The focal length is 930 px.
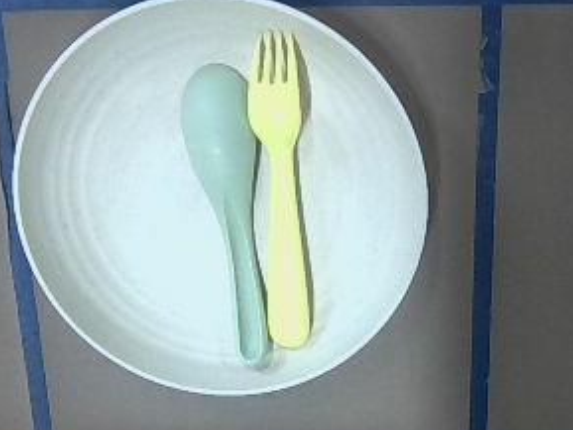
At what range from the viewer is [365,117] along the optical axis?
455 mm

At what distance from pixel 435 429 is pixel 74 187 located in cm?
22.9

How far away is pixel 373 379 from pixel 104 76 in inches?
8.20

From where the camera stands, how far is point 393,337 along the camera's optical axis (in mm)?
489

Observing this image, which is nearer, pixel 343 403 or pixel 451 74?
pixel 451 74

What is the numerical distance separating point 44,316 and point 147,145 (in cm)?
11.0

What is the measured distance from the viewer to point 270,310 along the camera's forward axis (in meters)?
0.475

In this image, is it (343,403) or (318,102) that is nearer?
(318,102)

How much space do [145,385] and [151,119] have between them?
0.146 meters

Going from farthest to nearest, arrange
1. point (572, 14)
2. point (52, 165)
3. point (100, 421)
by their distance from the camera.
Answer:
point (100, 421) > point (52, 165) > point (572, 14)

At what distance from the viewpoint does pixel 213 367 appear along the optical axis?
1.603 ft

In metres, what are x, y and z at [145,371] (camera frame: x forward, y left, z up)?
(0.479, 0.071, -0.080)

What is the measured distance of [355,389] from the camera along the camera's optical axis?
1.635 ft

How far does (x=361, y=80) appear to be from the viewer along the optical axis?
44.8 cm

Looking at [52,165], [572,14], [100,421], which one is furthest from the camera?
[100,421]

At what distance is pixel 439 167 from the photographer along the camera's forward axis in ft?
1.520

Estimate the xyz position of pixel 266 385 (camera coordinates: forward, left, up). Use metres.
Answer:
(0.477, 0.010, -0.088)

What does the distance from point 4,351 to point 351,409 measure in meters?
0.189

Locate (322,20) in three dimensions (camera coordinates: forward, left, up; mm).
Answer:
(451, -18, 93)

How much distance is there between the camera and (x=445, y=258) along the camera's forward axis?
1.558 ft

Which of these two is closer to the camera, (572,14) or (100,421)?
(572,14)

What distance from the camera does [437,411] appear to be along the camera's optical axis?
496 millimetres

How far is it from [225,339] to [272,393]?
41 mm
